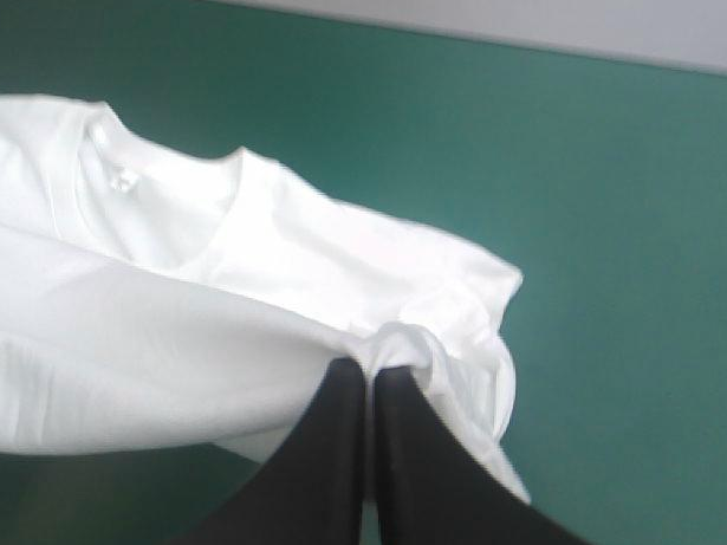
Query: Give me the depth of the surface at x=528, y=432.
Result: 33.9 centimetres.
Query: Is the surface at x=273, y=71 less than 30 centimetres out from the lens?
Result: Nope.
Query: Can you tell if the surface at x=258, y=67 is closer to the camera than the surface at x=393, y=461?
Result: Nope.
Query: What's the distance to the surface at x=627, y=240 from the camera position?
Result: 36.6 centimetres.
